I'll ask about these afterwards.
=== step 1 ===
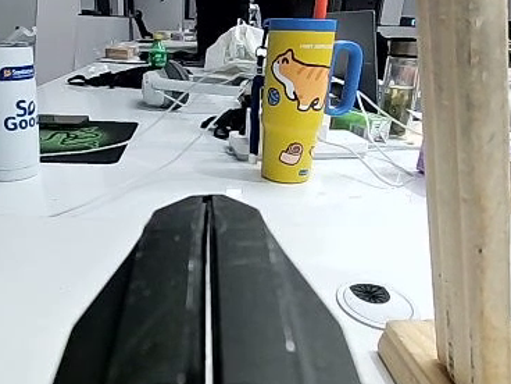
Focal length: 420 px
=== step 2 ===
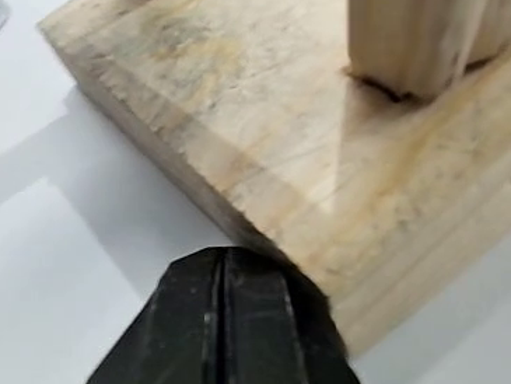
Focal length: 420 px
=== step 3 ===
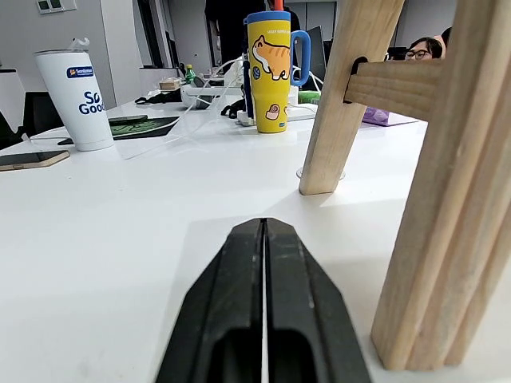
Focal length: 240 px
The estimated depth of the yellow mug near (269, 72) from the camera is 0.48 m.
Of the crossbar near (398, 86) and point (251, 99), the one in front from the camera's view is the crossbar near (398, 86).
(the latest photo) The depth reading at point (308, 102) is 0.73 m.
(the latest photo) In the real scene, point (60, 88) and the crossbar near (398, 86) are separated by 0.54 m, point to point.
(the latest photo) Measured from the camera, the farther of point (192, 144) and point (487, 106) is point (192, 144).
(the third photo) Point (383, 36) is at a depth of 0.16 m.
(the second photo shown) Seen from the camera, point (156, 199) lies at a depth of 0.12 m.
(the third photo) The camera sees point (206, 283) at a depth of 0.06 m.
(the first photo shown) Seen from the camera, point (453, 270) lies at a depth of 0.20 m.
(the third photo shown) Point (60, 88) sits 0.42 m from the camera.
